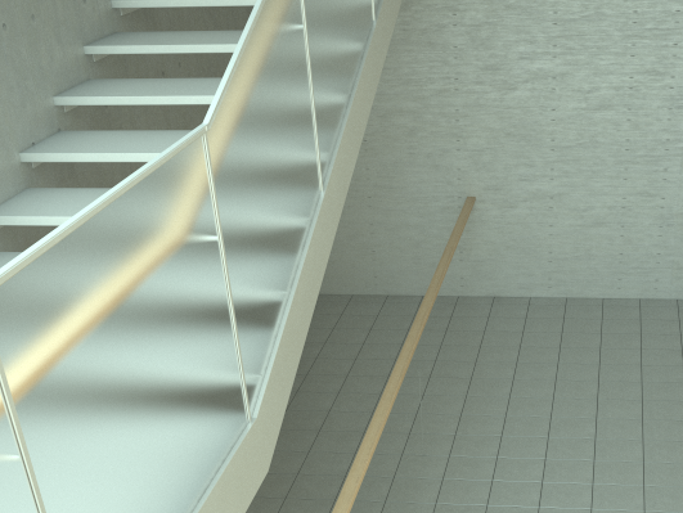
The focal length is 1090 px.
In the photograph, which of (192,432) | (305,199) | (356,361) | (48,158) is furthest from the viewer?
(356,361)

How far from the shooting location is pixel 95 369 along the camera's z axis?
2963 mm

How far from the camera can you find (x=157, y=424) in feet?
10.9

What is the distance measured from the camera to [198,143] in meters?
3.82

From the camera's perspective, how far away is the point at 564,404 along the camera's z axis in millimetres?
7970

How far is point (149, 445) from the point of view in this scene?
326cm

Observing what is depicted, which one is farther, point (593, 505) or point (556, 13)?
point (556, 13)

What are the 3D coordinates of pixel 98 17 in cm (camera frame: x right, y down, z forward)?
(-130, -120, 697)

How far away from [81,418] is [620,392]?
232 inches

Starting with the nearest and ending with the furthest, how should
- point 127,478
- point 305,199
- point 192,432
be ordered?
1. point 127,478
2. point 192,432
3. point 305,199

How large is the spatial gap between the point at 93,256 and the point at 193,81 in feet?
12.0

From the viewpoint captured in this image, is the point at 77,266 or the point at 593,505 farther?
the point at 593,505

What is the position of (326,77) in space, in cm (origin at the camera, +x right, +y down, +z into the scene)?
(-5, -74, 549)

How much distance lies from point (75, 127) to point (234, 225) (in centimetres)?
269

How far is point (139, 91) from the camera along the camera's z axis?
20.8 ft

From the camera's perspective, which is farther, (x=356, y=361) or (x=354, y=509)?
(x=356, y=361)

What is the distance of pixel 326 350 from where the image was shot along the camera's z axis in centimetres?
927

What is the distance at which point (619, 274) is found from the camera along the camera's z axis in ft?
32.5

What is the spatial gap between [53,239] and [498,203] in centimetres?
745

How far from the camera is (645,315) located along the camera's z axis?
952cm

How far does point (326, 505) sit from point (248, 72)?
3219 millimetres

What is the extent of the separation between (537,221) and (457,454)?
3155mm

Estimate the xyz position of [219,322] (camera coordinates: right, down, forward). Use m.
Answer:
(-0.41, 0.22, 3.91)
